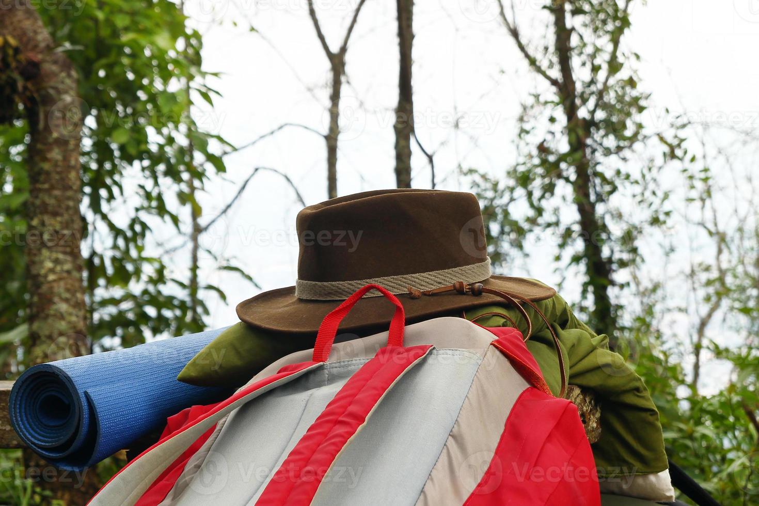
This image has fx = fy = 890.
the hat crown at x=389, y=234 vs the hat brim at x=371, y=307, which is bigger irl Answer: hat brim
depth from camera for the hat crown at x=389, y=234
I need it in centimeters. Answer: 93.2
